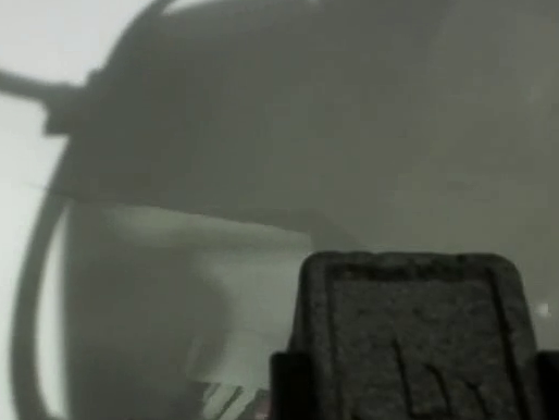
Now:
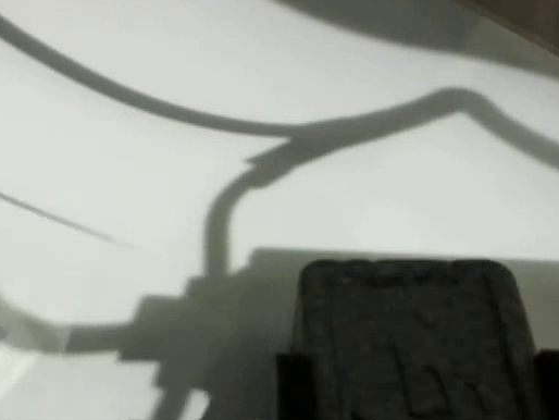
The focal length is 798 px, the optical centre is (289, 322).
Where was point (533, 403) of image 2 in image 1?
on the gripper
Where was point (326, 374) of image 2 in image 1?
on the gripper
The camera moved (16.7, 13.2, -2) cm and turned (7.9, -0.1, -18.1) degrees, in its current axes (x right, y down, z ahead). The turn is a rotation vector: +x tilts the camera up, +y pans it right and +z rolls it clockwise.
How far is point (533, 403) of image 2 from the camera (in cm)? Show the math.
In image 1: it moves with the camera, so can't triangulate
Depth ≈ 15.4 cm
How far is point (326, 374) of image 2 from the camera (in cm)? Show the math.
In image 1: it moves with the camera, so can't triangulate
Depth ≈ 15.7 cm
